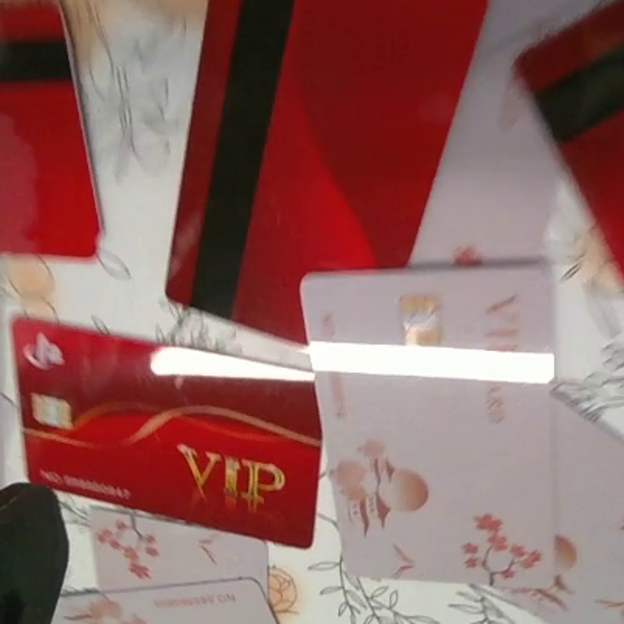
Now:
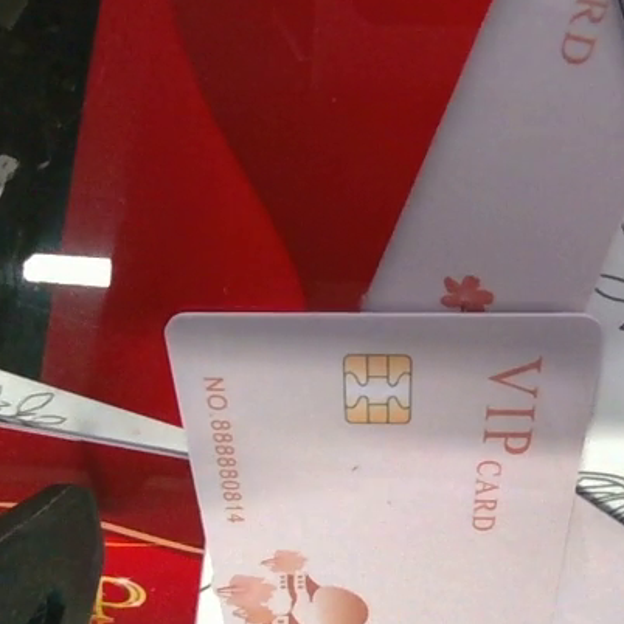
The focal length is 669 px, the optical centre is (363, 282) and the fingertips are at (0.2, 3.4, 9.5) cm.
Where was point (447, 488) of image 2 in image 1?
[469, 390]
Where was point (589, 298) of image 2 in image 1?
[539, 255]
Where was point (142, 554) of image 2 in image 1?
[283, 446]
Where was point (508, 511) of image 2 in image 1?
[510, 407]
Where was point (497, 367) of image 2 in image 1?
[490, 301]
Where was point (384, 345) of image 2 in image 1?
[422, 289]
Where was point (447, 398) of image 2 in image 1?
[462, 324]
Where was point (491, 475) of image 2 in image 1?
[495, 380]
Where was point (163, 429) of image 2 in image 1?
[297, 353]
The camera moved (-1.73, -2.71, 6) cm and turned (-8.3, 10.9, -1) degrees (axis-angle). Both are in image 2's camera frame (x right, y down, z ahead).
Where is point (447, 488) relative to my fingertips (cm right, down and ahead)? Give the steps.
Match in image 1: (469, 390)
Lens distortion: small
With the camera's turn undone = (469, 390) rotated by (8.3, -10.9, 1) degrees = (339, 292)
Parallax in y = 292 - 488 = -196 px
Pixels from centre = 292 - 282 = 10 px
Depth = (focal length · move down - pixels from centre · move ahead) / parallax = (669 · (-2.71) - 10 · 6) / (-196) = (-1812.99 - 60) / (-196) = -1872.99 / (-196) = 9.6 cm
Right of the camera = (x - centre x) · depth / focal length = (447 - 363) · 9.6 / 669 = 1.2 cm
Down from the camera = (y - centre y) · depth / focal length = (488 - 282) · 9.6 / 669 = 3.0 cm
From the fingertips = (right, down, depth) - fingertips = (1.2, 3.0, 9.6) - (0.2, 3.4, 9.5) = (1.0, -0.4, 0.1) cm
If I closed now, would that point be between the fingertips? yes
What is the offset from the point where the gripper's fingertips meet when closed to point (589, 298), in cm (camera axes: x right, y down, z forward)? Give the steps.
Match in image 1: (539, 255)
Lens distortion: small
With the camera's turn undone = (539, 255) rotated by (8.3, -10.9, 1) degrees = (411, 161)
Parallax in x = 411 - 589 = -178 px
Pixels from centre = 411 - 363 = 48 px
Depth = (focal length · move right - pixels from centre · move ahead) / parallax = (669 · (-1.73) - 48 · 6) / (-178) = (-1157.37 - 288) / (-178) = -1445.37 / (-178) = 8.1 cm
Right of the camera = (x - centre x) · depth / focal length = (589 - 363) · 8.1 / 669 = 2.7 cm
Down from the camera = (y - centre y) · depth / focal length = (298 - 282) · 8.1 / 669 = 0.2 cm
From the fingertips = (right, down, depth) - fingertips = (2.7, 0.2, 8.1) - (0.2, 3.4, 9.5) = (2.5, -3.2, -1.4) cm
If I closed now, would that point be between the fingertips? no
